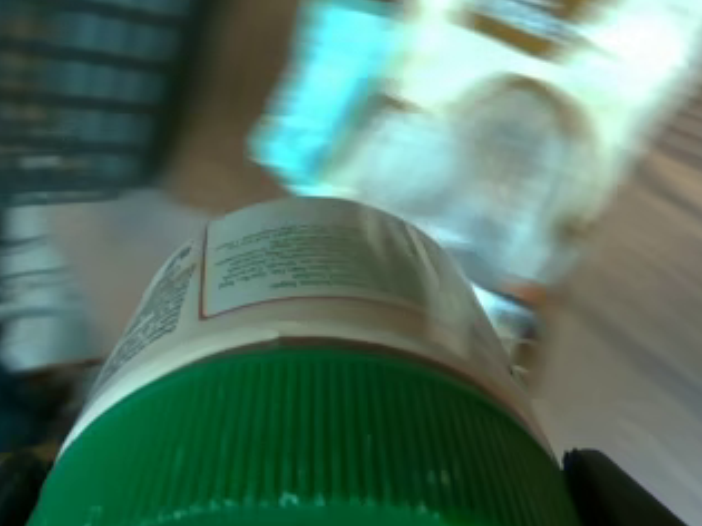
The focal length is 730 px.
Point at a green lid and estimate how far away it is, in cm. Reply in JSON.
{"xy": [304, 486], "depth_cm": 6.3}
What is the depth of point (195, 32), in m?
0.577
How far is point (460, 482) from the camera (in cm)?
6.8
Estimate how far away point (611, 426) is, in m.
0.311
